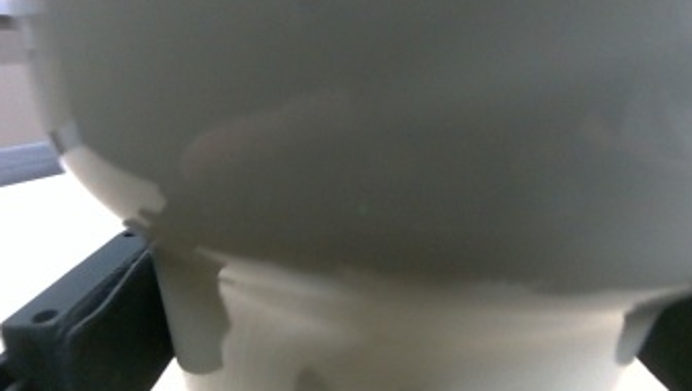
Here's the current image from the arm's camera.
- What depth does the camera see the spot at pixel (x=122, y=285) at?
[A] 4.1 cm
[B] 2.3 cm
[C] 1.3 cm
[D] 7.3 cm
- D
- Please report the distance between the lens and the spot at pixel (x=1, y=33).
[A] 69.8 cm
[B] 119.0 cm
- B
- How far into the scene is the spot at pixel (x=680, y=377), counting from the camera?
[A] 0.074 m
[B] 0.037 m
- A
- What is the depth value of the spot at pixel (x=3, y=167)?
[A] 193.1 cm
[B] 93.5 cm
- A
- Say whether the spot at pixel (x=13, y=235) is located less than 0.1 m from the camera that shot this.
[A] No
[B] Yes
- A
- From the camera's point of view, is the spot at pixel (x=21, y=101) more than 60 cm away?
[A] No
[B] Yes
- B
